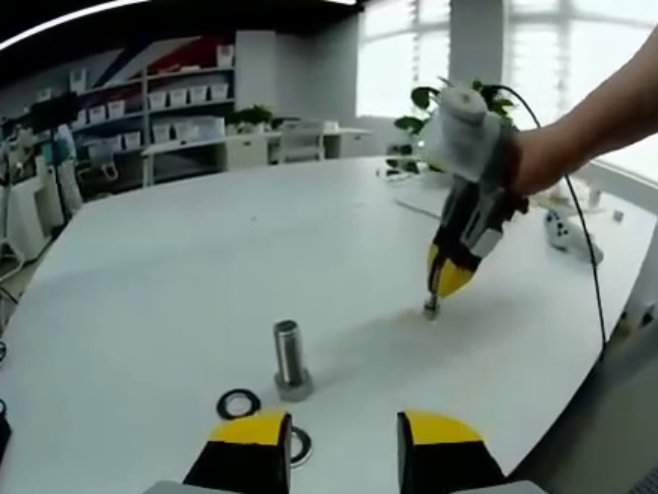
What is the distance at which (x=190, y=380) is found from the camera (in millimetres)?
252

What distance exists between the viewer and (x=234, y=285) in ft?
1.323

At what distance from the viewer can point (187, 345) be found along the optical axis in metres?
0.294

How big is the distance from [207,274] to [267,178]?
2.091 feet

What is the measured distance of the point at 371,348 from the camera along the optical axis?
0.297 metres

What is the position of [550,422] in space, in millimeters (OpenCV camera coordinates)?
(190, 146, 193)

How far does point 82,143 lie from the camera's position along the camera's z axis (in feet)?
12.192

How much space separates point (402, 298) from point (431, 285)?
0.164 feet

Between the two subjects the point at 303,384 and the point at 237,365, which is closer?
the point at 303,384

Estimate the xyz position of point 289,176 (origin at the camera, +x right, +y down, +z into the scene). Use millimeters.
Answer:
(-127, -228, 1014)

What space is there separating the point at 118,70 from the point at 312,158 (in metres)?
3.995

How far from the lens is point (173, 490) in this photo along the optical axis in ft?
0.175

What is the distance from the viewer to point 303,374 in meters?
0.242

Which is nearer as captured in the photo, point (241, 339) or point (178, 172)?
point (241, 339)

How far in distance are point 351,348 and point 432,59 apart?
3600mm

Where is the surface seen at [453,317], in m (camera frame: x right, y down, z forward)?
(0.144, 0.079, 0.341)

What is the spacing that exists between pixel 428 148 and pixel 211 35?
230.54 inches

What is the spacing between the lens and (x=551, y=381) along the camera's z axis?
0.768ft

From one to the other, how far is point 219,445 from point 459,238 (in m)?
0.284

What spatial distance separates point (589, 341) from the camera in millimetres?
278

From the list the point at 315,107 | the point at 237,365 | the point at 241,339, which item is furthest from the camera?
the point at 315,107

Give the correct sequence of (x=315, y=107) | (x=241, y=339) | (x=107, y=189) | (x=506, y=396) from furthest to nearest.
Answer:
1. (x=315, y=107)
2. (x=107, y=189)
3. (x=241, y=339)
4. (x=506, y=396)

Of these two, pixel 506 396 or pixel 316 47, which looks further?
pixel 316 47
